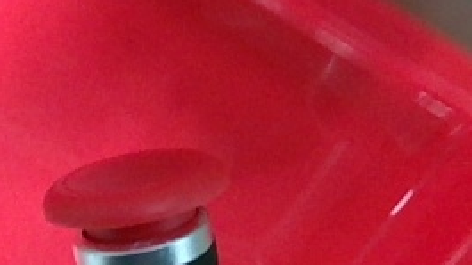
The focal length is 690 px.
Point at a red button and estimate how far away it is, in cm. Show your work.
Location: (134, 194)
Edge pixels: (43, 210), (227, 169)
Size in pixels = sqrt((227 - 43)^2 + (210 - 169)^2) = 189 px
Actual size: about 4.5 cm
Depth = focal length * actual size / size in pixels = 690 * 4.5 / 189 = 16.4 cm
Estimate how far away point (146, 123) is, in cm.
24.4
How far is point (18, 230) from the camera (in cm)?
25.6
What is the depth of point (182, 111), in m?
0.243
